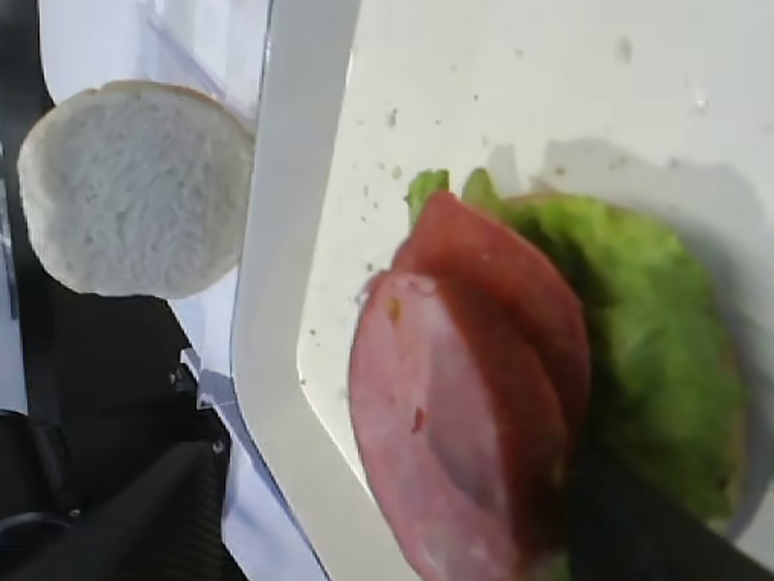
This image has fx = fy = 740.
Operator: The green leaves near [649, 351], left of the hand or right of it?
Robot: right
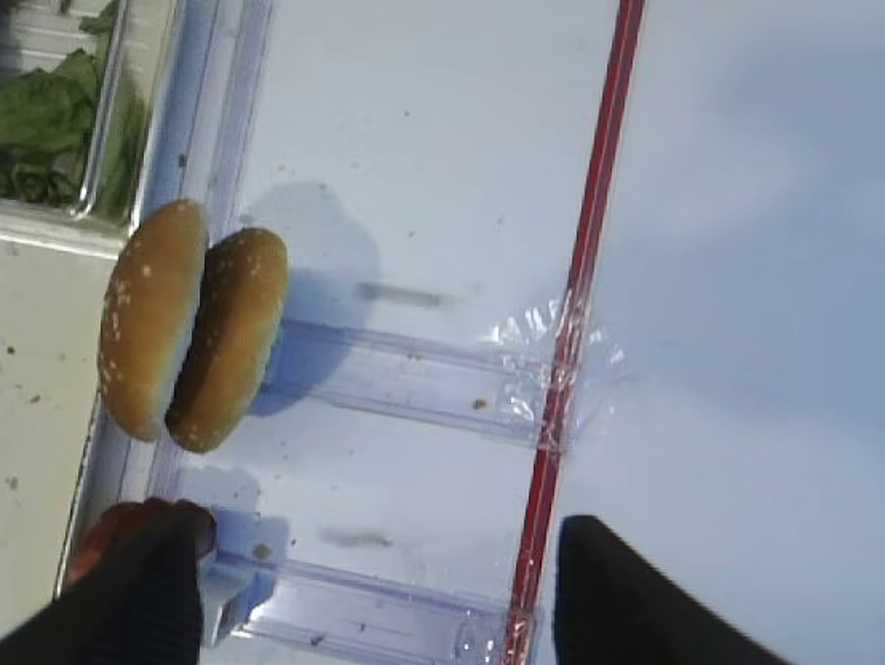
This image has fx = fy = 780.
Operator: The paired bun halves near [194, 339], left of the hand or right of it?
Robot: left
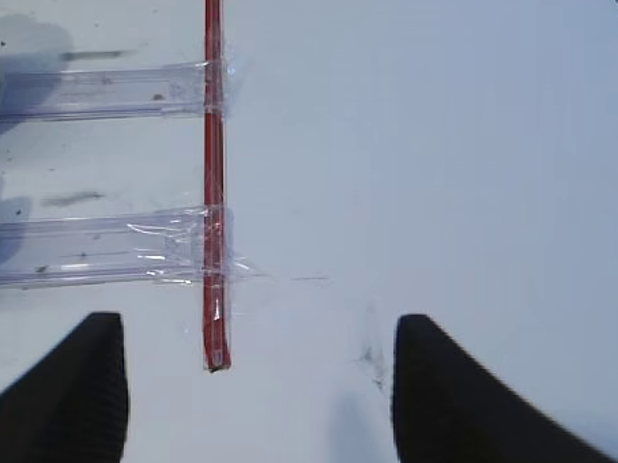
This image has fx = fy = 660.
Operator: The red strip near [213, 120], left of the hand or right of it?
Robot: left
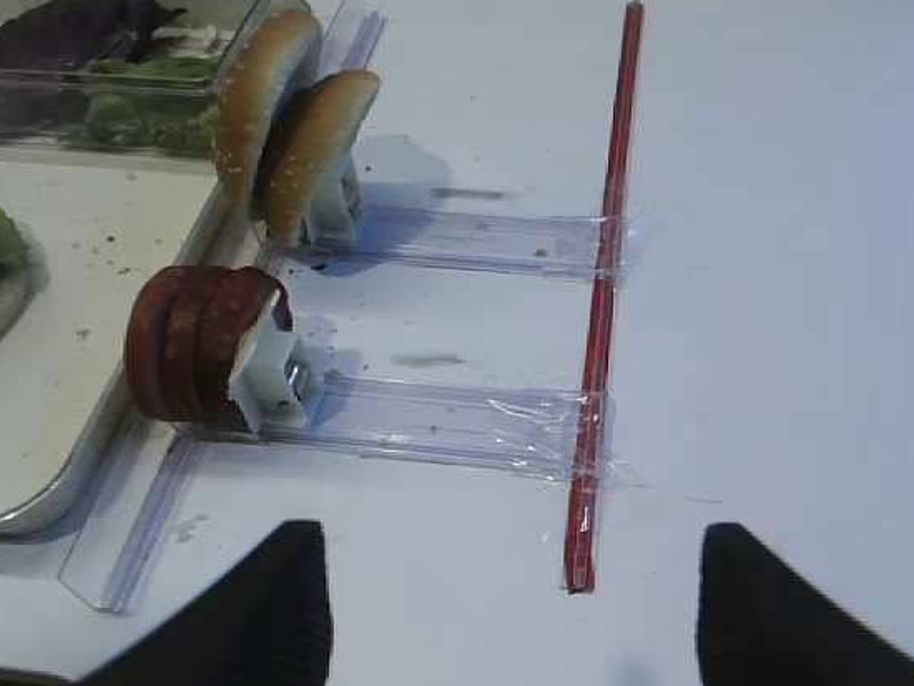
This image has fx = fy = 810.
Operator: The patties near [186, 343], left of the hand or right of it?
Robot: left
